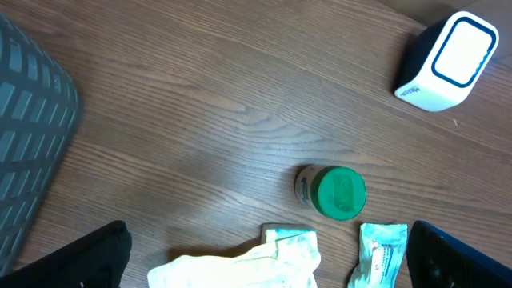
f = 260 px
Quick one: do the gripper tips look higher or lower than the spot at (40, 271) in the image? Higher.
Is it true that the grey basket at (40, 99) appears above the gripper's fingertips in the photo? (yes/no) Yes.
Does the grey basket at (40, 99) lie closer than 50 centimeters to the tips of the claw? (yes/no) Yes.
